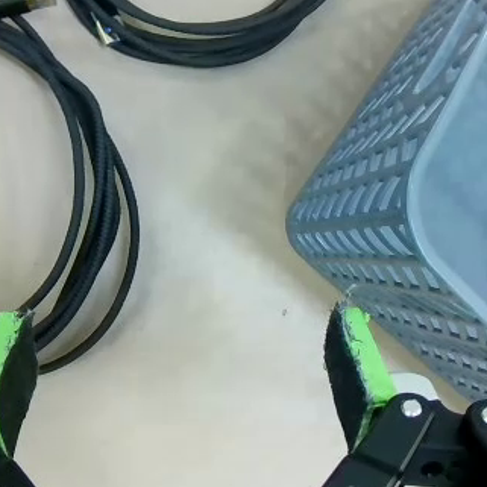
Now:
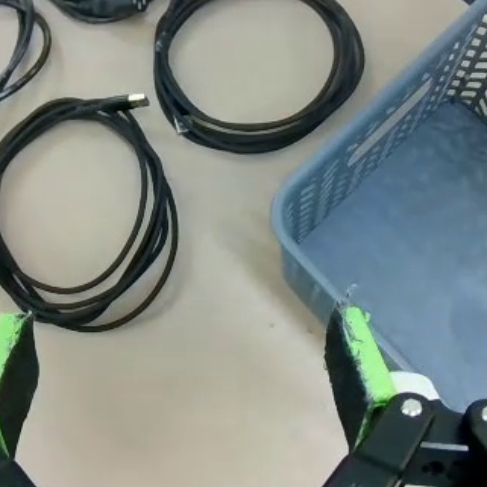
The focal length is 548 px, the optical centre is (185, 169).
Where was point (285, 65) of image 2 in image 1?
out of view
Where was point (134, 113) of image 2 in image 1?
[29, 17]
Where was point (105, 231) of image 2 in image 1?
[14, 215]
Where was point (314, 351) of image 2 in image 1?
hidden
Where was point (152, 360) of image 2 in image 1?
[129, 396]
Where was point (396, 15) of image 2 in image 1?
out of view
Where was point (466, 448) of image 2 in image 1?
on the gripper
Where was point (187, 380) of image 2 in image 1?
[184, 411]
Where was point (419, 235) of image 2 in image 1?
[443, 162]
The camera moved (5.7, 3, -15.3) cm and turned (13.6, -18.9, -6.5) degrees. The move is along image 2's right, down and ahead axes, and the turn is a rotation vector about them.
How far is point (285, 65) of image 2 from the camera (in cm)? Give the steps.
In image 1: out of view, so can't triangulate
Depth ≈ 43.1 cm
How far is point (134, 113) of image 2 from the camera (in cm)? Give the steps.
In image 1: (29, 17)
Lens distortion: too large to triangulate
Depth ≈ 43.1 cm
